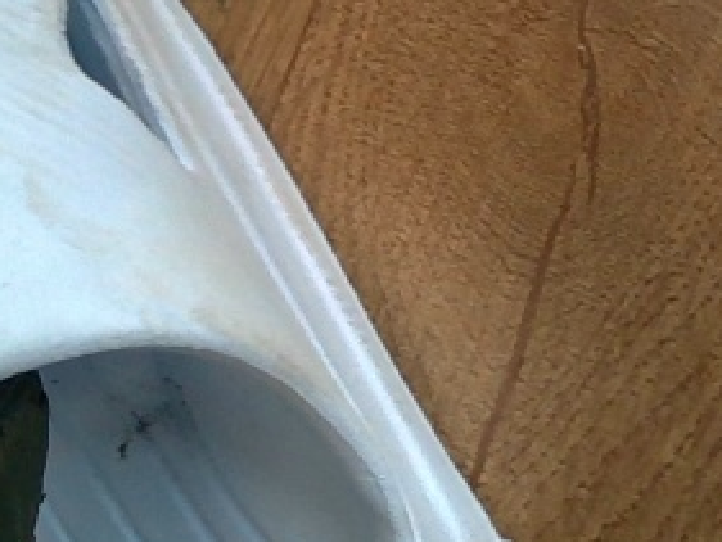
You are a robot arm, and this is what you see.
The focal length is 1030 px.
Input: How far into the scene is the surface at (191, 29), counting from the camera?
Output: 5.8 inches.
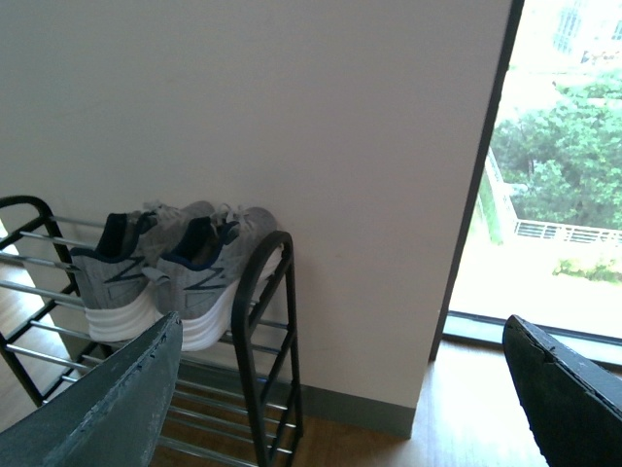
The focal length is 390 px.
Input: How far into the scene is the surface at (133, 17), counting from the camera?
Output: 18.8 inches.
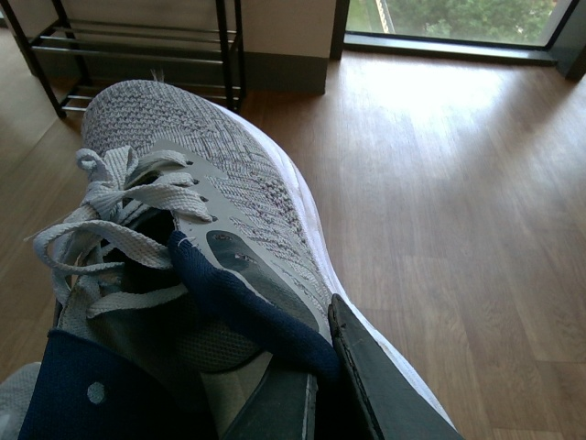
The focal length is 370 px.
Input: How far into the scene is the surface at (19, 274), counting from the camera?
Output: 27.5 inches.
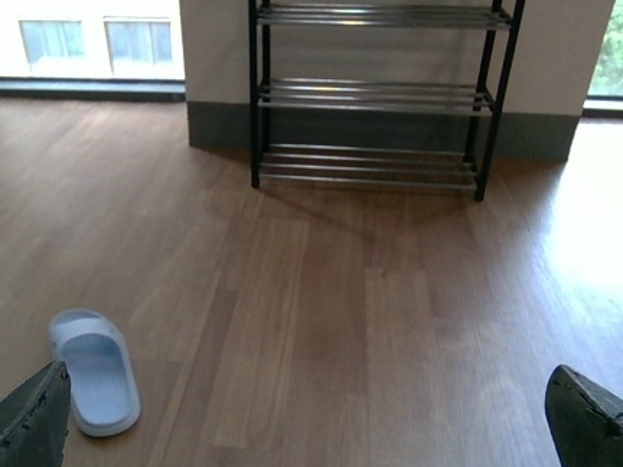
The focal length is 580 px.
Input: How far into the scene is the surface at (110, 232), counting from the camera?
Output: 43.3 inches.
